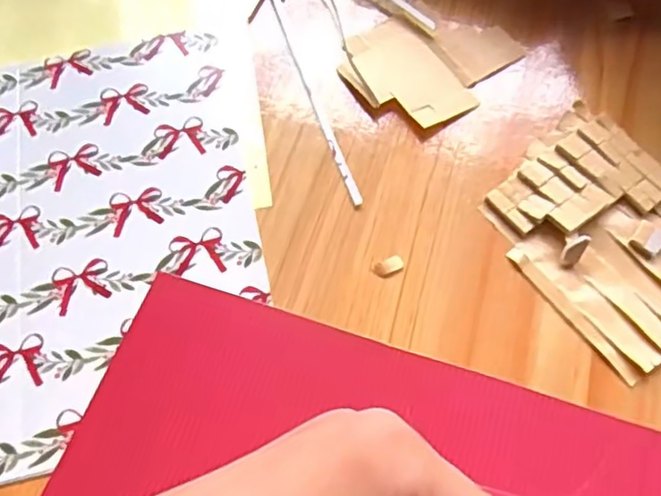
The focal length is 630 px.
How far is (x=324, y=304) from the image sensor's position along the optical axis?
0.723ft

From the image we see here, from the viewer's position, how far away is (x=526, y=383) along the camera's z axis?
204 millimetres

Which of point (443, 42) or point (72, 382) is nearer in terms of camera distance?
point (72, 382)

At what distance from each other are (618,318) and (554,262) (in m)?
0.03

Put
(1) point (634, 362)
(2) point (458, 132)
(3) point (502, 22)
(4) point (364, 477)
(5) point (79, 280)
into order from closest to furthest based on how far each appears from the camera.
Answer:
(4) point (364, 477) → (1) point (634, 362) → (5) point (79, 280) → (2) point (458, 132) → (3) point (502, 22)

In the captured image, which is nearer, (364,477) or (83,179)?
(364,477)

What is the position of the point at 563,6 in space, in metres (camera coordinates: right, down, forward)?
(0.104, -0.108, 0.281)

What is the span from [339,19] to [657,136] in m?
0.14

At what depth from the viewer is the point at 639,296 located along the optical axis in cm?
21.5

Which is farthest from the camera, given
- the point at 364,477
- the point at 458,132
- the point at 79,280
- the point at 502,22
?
the point at 502,22

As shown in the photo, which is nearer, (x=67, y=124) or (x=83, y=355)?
(x=83, y=355)

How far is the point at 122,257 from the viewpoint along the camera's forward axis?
0.762 feet

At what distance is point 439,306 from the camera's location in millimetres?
218

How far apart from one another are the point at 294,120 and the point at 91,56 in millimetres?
94

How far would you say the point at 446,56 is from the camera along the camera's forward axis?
269 millimetres

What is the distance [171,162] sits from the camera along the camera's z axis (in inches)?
9.81

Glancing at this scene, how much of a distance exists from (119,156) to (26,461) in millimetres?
114

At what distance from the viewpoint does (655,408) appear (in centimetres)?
19.8

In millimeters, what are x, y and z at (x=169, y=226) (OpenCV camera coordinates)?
(-59, -8, 236)

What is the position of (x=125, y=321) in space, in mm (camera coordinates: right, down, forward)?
(-70, 25, 220)

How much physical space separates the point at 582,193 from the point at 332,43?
0.12 meters

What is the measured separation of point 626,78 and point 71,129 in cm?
22.9

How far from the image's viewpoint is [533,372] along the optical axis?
206 mm
